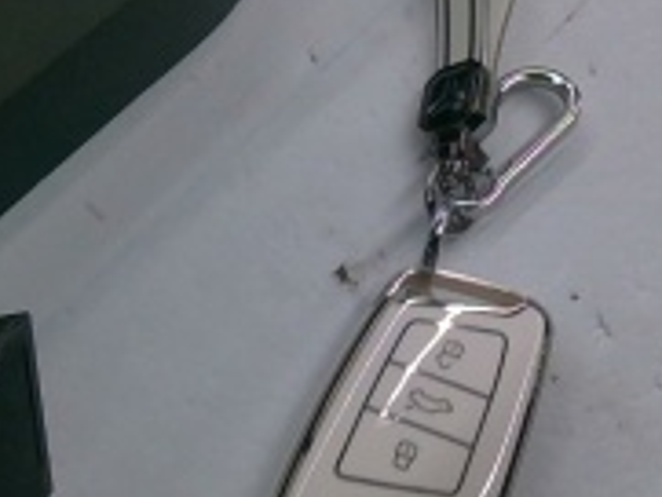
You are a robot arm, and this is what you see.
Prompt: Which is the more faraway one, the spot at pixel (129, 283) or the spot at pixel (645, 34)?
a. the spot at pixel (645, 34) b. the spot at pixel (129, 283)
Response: a

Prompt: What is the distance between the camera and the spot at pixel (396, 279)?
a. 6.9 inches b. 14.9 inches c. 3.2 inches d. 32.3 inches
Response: a

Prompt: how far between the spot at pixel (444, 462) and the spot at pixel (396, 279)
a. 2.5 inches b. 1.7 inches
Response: b

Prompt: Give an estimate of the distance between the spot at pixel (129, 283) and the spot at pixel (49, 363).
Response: 0.9 inches.

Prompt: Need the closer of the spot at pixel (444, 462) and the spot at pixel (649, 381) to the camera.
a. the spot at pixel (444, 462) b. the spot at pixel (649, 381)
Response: a

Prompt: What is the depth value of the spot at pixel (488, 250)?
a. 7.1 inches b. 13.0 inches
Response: a

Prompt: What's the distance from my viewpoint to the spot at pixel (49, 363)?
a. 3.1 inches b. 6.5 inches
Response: b

